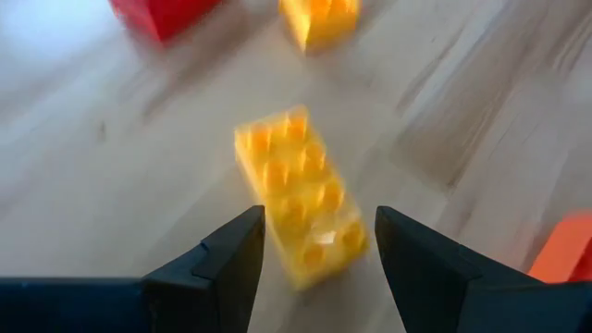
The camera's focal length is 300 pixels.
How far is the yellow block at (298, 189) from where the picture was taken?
about 11.6 centimetres
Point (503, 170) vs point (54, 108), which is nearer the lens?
point (54, 108)
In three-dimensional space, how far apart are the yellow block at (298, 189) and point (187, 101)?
about 7.4 centimetres
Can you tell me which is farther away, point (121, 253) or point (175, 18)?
point (175, 18)
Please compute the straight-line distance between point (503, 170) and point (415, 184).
about 5.2 centimetres
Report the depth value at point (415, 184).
about 14.7 centimetres
